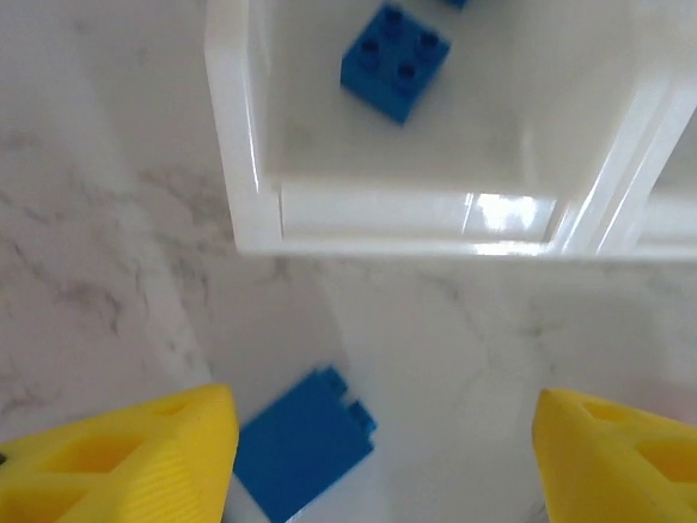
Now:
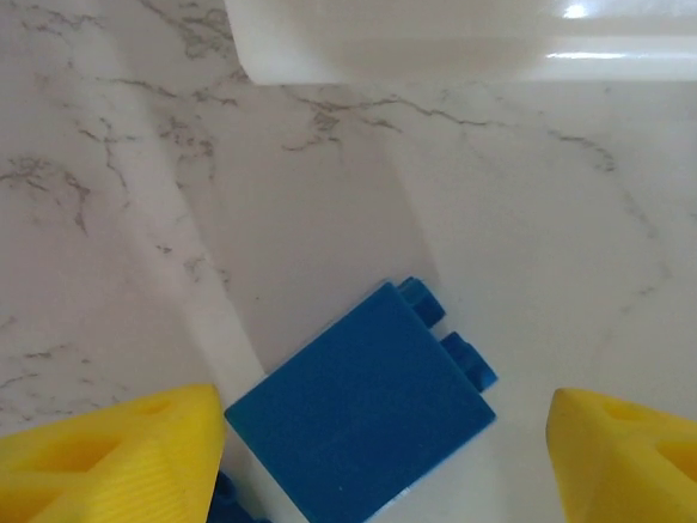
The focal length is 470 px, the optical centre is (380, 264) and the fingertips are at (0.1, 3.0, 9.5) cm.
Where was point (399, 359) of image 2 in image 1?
[319, 414]
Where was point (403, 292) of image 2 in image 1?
[323, 376]
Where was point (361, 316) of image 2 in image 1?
[298, 390]
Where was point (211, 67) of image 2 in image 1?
[209, 230]
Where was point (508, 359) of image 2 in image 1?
[394, 414]
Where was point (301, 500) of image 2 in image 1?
[260, 499]
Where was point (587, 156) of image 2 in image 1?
[442, 289]
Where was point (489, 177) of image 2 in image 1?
[382, 302]
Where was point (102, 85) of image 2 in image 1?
[136, 238]
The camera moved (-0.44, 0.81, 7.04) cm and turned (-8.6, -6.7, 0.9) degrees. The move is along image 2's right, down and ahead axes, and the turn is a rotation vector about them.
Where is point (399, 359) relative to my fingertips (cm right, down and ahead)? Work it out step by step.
Same point in image 1: (319, 414)
Lens distortion: small
With the camera's turn undone = (319, 414) rotated by (8.6, 6.7, -0.9) degrees = (377, 339)
Disparity in x = 377 − 399 = -22 px
Pixels from centre = 377 − 380 = -3 px
Depth = (focal length × move right − pixels from centre × move ahead) ÷ disparity = (470 × (-0.44) − (-3) × 7.04) ÷ (-22) = (-206.8 − (-21.12)) ÷ (-22) = -185.68 ÷ (-22) = 8.4 cm
Right of the camera = (x − centre x) × depth ÷ focal length = (399 − 380) × 8.4 ÷ 470 = 0.3 cm
Down from the camera = (y − centre y) × depth ÷ focal length = (359 − 264) × 8.4 ÷ 470 = 1.7 cm
Offset = (right, down, depth) − fingertips = (0.3, 1.7, 8.4) − (0.1, 3.0, 9.5) = (0.2, -1.3, -1.1) cm
Is that point where the fingertips would close? maybe
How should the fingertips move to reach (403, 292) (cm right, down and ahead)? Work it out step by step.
Same point in image 1: (323, 376)
Lens distortion: small
With the camera's turn undone = (323, 376) rotated by (8.6, 6.7, -0.9) degrees = (380, 303)
Disparity in x = 380 − 403 = -23 px
Pixels from centre = 380 − 380 = 0 px
Depth = (focal length × move right − pixels from centre × move ahead) ÷ disparity = (470 × (-0.44) − 0 × 7.04) ÷ (-23) = (-206.8 − 0) ÷ (-23) = -206.8 ÷ (-23) = 9.0 cm
Right of the camera = (x − centre x) × depth ÷ focal length = (403 − 380) × 9.0 ÷ 470 = 0.4 cm
Down from the camera = (y − centre y) × depth ÷ focal length = (292 − 264) × 9.0 ÷ 470 = 0.5 cm
Offset = (right, down, depth) − fingertips = (0.4, 0.5, 9.0) − (0.1, 3.0, 9.5) = (0.3, -2.5, -0.5) cm
Is that point where the fingertips would close? no
